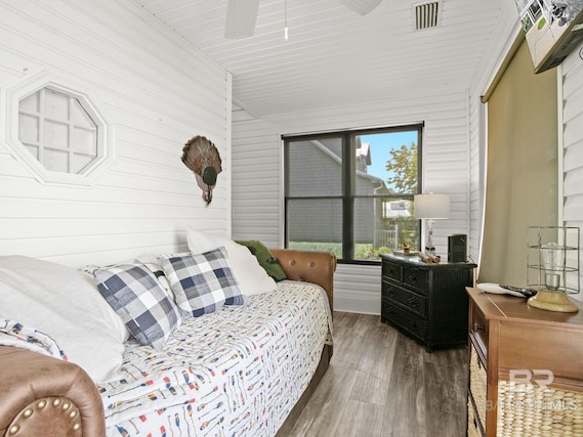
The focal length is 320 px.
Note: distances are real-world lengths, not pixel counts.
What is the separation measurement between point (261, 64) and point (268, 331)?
2529 millimetres

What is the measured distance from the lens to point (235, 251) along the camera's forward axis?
2406 millimetres

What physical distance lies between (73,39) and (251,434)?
7.21ft

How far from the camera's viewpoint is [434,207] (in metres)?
3.16

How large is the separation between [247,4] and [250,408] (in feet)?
6.59

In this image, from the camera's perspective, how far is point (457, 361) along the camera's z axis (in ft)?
8.64

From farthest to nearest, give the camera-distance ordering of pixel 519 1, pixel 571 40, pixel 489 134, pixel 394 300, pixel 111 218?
pixel 394 300, pixel 489 134, pixel 111 218, pixel 519 1, pixel 571 40

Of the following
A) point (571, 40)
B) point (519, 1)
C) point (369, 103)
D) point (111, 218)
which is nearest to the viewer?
point (571, 40)

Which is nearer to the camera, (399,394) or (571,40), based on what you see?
(571,40)

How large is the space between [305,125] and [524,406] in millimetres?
3813

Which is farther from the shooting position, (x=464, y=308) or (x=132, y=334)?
(x=464, y=308)

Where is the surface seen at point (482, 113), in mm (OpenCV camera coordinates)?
(1806, -1001, 3060)

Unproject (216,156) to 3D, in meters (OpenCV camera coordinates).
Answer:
(-0.71, -0.59, 2.99)

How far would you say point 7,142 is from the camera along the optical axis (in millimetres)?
1427

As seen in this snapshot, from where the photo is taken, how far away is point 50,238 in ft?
5.25

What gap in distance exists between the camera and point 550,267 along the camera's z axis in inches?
49.3

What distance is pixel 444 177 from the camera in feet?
12.1

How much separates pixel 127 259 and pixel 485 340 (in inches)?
78.6

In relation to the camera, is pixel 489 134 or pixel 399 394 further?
pixel 489 134

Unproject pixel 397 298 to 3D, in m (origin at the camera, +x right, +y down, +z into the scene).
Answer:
(1.09, 0.83, 3.33)

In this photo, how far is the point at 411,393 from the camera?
2.13 m

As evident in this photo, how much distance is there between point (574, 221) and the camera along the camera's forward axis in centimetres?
139

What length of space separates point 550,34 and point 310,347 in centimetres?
203
